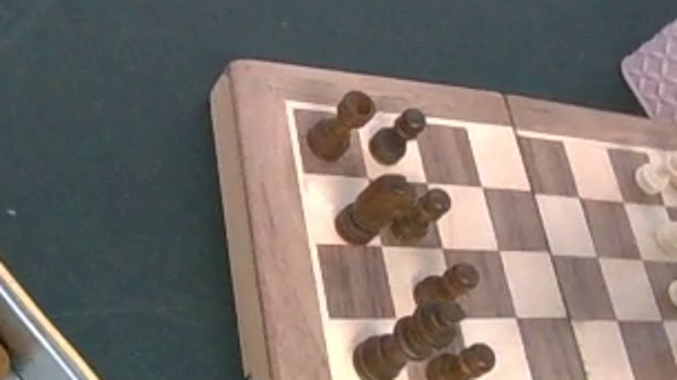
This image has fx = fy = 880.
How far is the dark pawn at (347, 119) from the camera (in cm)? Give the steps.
Physical span ≈ 3.3 cm
Endpoints: (314, 154), (370, 97)
Apparent span = √((370 - 314)² + (154 - 97)²) = 80 px
Distance = focal length · physical span / apparent span = 880 · 3.3 / 80 = 36.3 cm
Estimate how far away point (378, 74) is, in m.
0.428
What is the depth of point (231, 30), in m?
0.399
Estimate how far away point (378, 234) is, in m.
0.339
